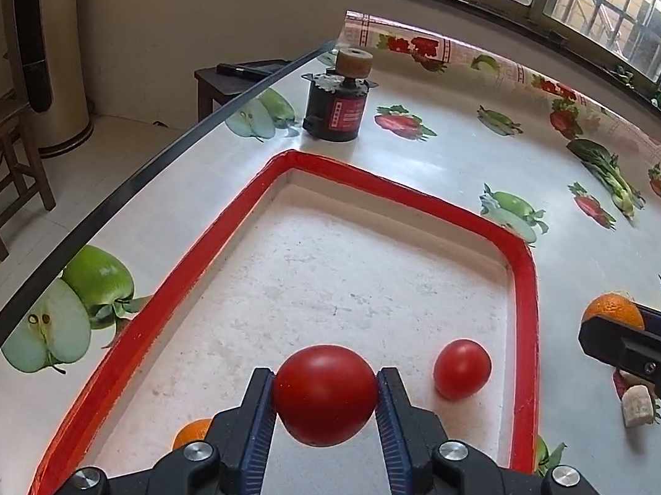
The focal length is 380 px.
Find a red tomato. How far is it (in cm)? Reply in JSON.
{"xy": [324, 395], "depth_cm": 10.3}
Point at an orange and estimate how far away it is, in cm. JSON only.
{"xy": [613, 306], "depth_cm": 13.8}
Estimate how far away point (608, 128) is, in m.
0.521
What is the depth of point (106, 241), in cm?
20.9
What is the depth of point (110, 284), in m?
0.202
